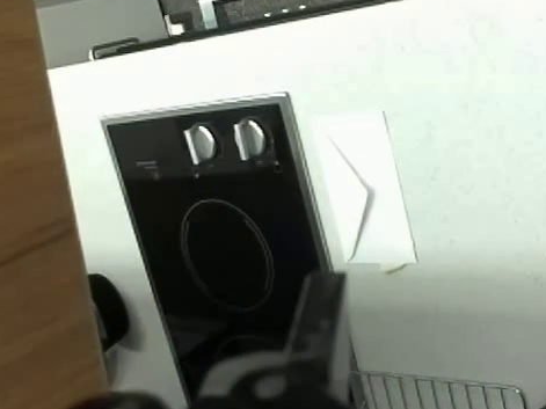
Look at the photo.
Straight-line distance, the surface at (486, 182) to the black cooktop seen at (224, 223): 35.6 cm.
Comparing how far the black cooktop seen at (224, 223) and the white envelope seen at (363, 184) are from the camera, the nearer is the white envelope.
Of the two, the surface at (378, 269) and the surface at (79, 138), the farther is the surface at (79, 138).
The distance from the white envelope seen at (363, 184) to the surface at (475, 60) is 19.2 cm.
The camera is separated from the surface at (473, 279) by 83.5 cm.
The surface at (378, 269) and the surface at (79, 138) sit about 46.3 cm from each other.
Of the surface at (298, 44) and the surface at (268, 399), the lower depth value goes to the surface at (268, 399).
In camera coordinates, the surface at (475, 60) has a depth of 75.0 cm.
